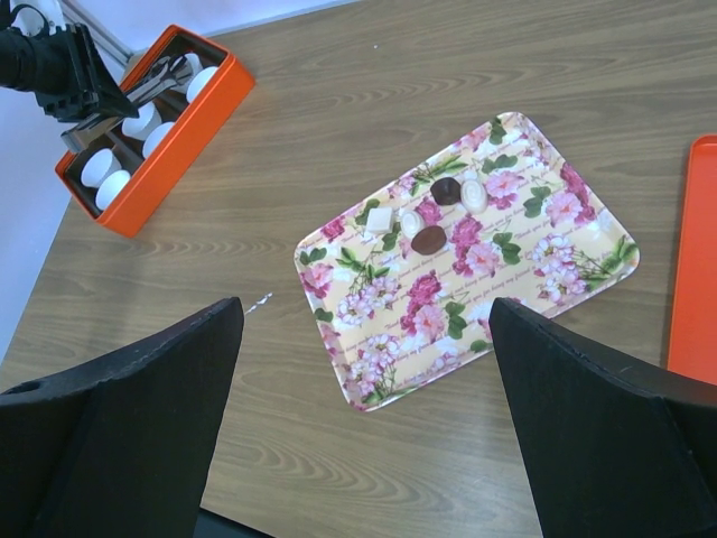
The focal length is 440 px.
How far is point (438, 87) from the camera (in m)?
0.530
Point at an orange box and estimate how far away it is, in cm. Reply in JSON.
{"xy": [197, 120], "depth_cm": 64.0}
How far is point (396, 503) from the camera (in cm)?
39.2
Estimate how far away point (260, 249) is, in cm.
55.7
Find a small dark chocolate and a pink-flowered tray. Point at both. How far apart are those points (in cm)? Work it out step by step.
Small dark chocolate: at (429, 240), depth ≈ 44.9 cm
Pink-flowered tray: at (401, 314), depth ≈ 44.6 cm
Gap in the image plane ≈ 8.1 cm
Depth gap = 44.9 − 44.6 = 0.3 cm
Distance = √(gap in the image plane² + depth gap²) = √(8.1² + 0.3²) = 8.1 cm
